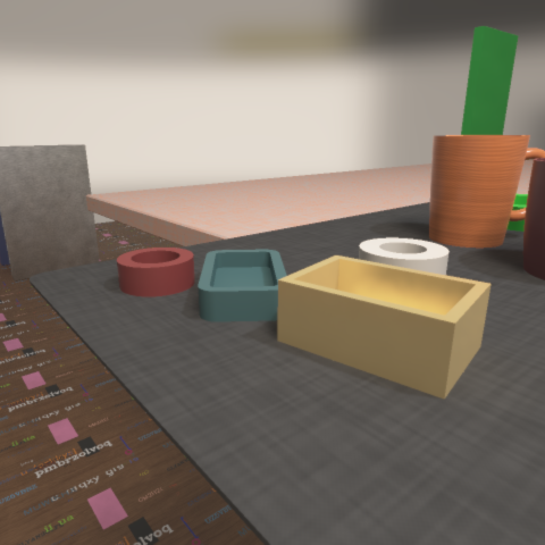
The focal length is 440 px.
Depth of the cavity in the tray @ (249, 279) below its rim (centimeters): 1.1
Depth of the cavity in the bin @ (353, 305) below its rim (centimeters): 2.6
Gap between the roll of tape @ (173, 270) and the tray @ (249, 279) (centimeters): 0.8
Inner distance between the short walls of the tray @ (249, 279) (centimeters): 7.2
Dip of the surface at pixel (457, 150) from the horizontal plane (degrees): 87
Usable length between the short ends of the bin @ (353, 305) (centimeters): 6.8
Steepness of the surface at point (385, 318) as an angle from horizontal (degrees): 90
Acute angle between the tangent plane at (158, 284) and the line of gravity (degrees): 0
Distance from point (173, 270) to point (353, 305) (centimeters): 13.0
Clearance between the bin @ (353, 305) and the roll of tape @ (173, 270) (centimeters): 8.9
